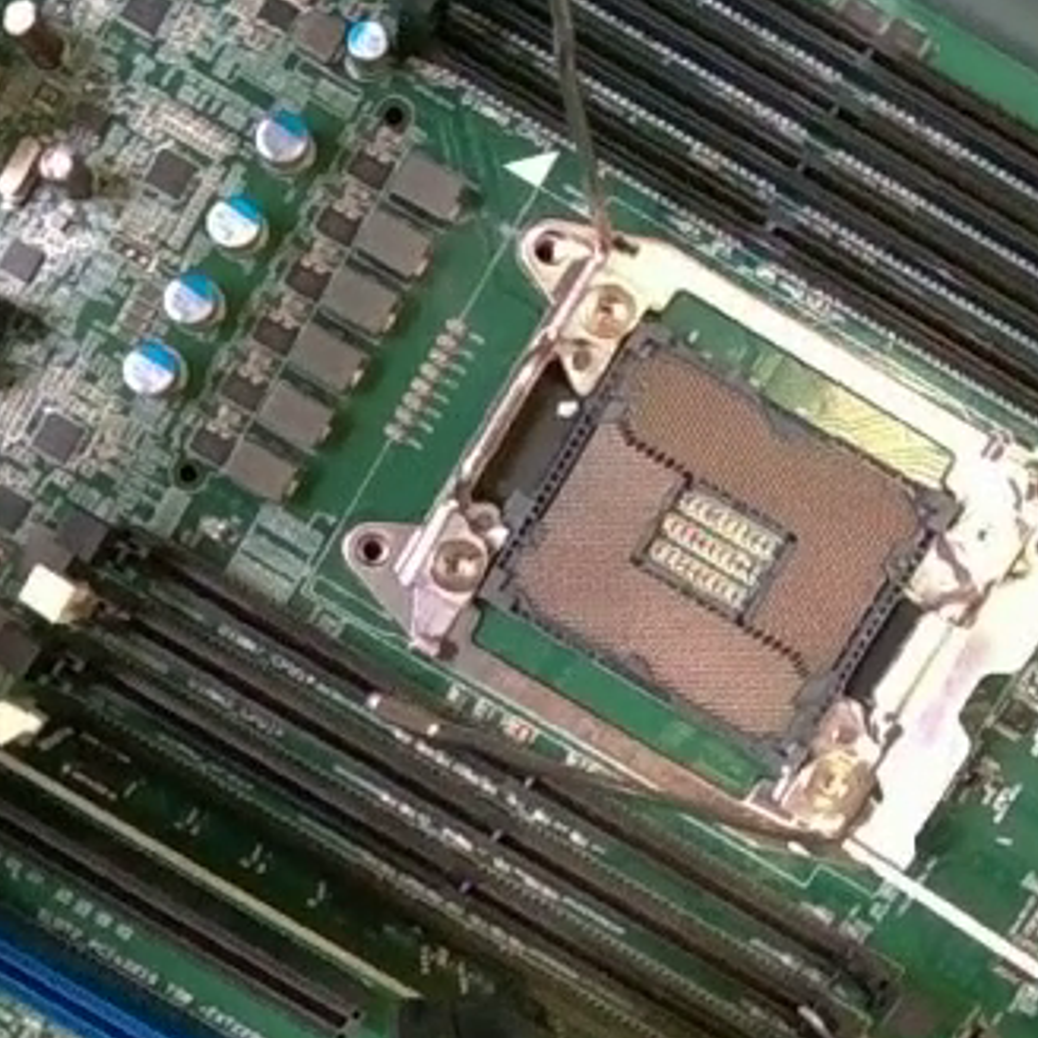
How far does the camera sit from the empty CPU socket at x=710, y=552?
0.202 metres.
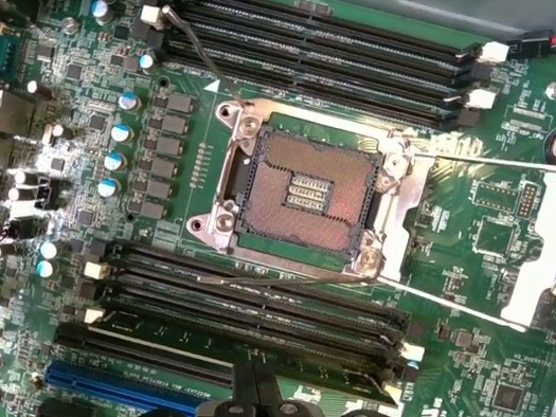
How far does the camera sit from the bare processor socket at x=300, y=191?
0.199 metres.
